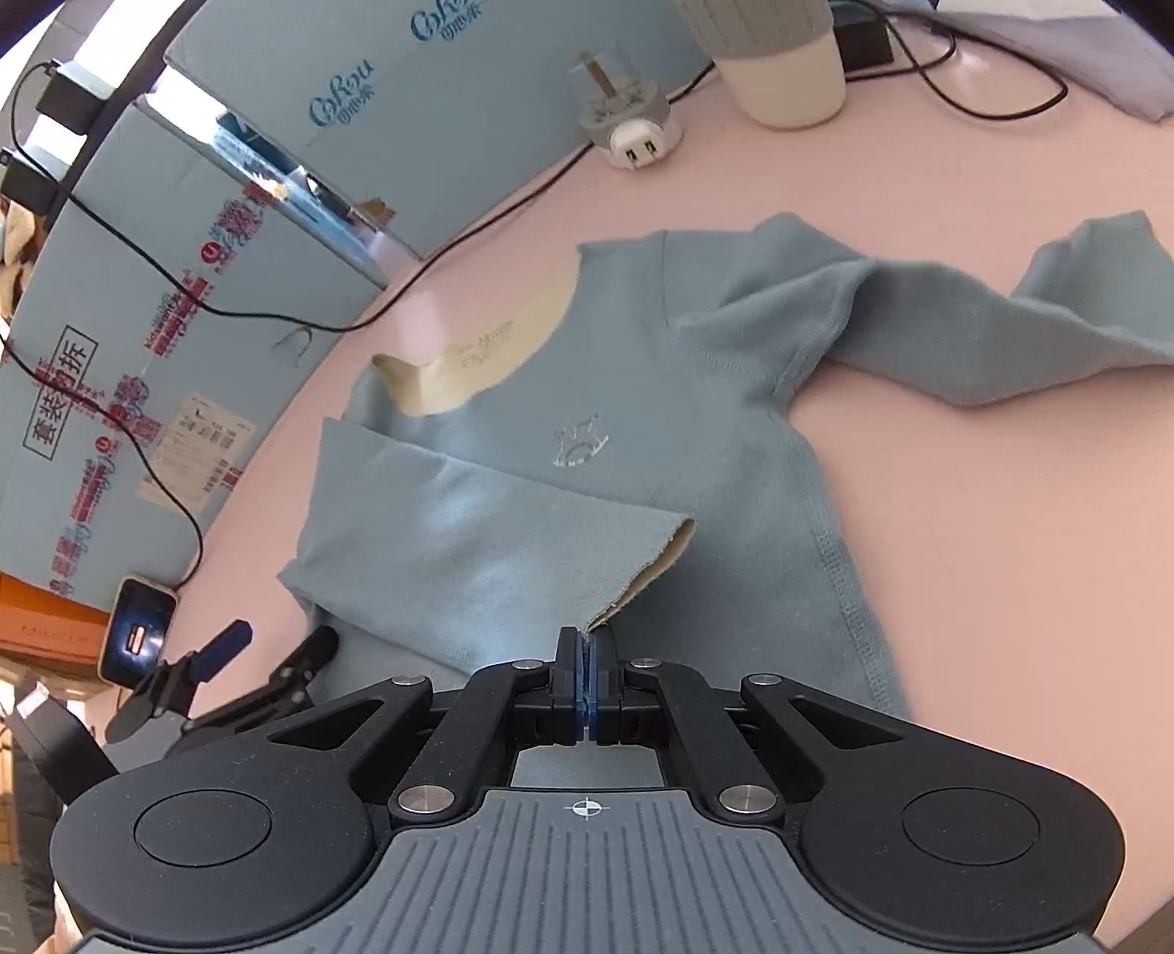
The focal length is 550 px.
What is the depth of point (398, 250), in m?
0.420
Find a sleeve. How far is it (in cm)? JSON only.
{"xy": [462, 564], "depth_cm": 24.1}
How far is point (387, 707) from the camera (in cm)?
7.9
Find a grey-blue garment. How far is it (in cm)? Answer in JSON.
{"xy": [687, 343], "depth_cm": 21.2}
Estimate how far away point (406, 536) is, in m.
0.267
